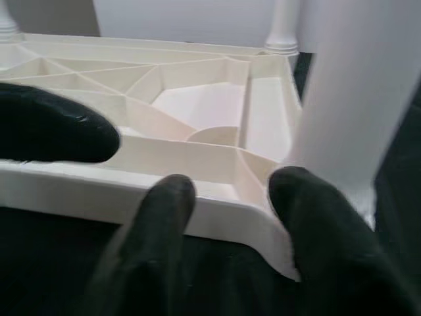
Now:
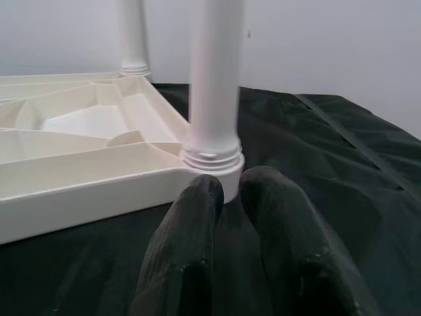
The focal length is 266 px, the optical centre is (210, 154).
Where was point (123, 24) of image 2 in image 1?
out of view
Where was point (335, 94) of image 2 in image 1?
out of view
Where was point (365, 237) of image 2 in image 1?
out of view
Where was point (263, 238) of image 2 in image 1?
on the gripper
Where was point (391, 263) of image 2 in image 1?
out of view
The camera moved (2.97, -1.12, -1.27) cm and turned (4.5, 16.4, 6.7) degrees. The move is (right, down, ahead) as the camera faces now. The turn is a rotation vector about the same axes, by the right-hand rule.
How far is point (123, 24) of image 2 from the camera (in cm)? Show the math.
Same point in image 1: out of view, so can't triangulate
Estimated depth ≈ 43.5 cm
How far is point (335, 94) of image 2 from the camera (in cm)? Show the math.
Same point in image 1: out of view, so can't triangulate
Estimated depth ≈ 57.9 cm
